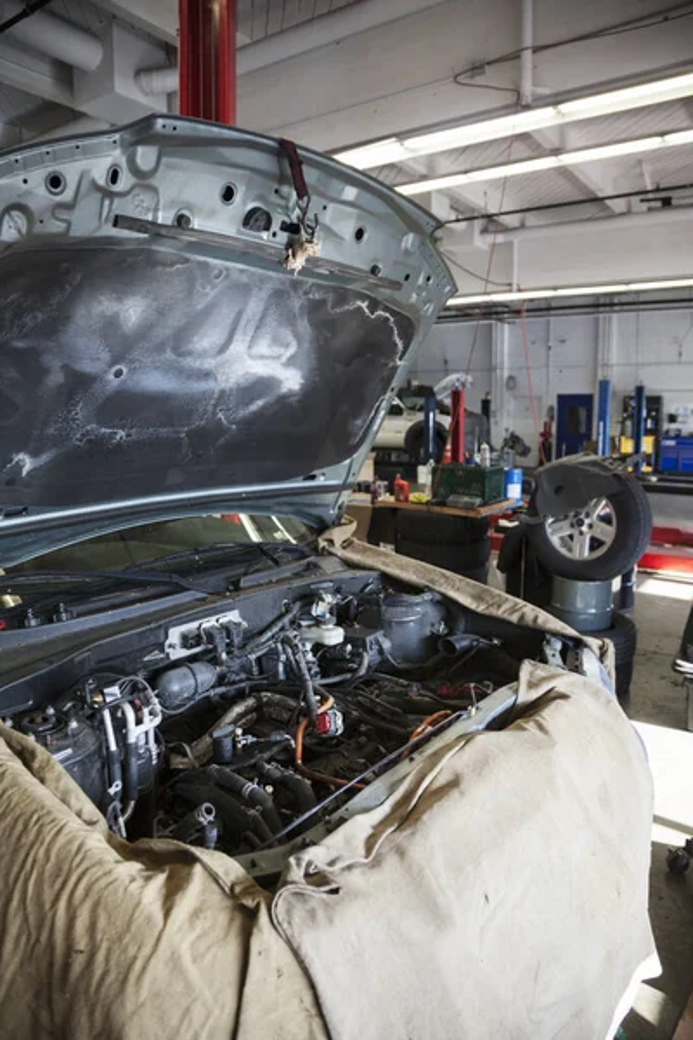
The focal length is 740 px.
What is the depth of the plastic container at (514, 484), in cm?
623.4
